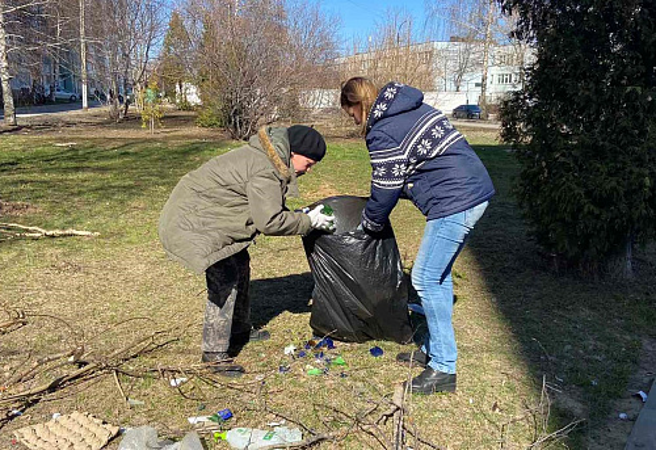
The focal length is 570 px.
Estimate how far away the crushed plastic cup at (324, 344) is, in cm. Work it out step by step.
Opposite edges: (317, 344), (335, 347)
Real size: about 11.4 cm
Apparent size = sqrt((335 - 317)^2 + (347 - 344)^2) = 18 px
Depth = focal length * real size / apparent size = 570 * 11.4 / 18 = 361.0 cm
